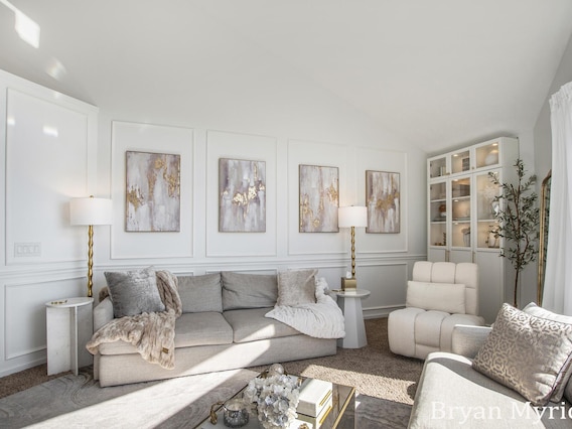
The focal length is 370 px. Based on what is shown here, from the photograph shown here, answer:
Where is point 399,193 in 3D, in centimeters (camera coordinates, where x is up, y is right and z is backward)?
(30, 163, -537)

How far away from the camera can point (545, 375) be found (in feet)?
5.86

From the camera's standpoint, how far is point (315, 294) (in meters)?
3.93

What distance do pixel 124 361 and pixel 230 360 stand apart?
33.3 inches

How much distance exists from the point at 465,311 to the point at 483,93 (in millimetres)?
2271

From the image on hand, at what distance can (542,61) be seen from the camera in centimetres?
336

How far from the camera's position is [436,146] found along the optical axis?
17.4 ft

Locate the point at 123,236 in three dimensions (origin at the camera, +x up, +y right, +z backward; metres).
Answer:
(-0.23, -1.76, -3.98)

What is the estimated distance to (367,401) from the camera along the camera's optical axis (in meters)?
2.62

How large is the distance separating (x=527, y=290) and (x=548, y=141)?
1.62 metres

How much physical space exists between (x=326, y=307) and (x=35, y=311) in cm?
269

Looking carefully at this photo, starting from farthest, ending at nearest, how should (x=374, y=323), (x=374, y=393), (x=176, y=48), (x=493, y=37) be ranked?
(x=374, y=323) → (x=176, y=48) → (x=493, y=37) → (x=374, y=393)

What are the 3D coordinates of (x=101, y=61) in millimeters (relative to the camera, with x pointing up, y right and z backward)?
(1580, -1914, -3823)

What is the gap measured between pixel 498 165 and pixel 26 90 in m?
4.87

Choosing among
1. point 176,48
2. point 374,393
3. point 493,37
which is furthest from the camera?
point 176,48

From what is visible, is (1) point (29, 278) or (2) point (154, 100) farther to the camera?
(2) point (154, 100)

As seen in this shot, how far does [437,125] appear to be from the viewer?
482cm

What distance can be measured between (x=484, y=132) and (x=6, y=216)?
201 inches

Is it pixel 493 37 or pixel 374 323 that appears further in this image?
pixel 374 323

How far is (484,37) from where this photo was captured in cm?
328

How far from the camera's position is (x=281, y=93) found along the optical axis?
15.3 ft

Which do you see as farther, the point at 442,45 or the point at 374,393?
the point at 442,45

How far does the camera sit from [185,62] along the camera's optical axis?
415 cm
